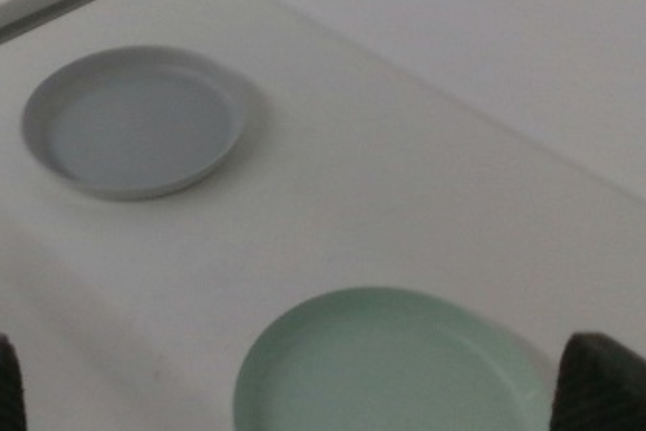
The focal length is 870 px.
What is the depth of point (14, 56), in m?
0.785
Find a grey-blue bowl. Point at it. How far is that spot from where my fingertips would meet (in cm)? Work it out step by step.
Where the fingertips would meet: at (294, 399), depth ≈ 11.9 cm
Grey-blue bowl: at (135, 123), depth ≈ 71.2 cm
Ahead = object depth - fingertip depth = 71.2 - 11.9 = 59.3 cm
Right of the fingertips ≈ -9.8 cm
Down from the fingertips ≈ -6.9 cm
Straight-line distance = sqrt(ahead^2 + right^2 + down^2) = sqrt(59.3^2 + (-9.8)^2 + (-6.9)^2) = 60.5 cm
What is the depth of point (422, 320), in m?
0.569
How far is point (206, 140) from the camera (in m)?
0.694
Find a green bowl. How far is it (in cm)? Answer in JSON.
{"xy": [401, 399], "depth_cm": 53.1}
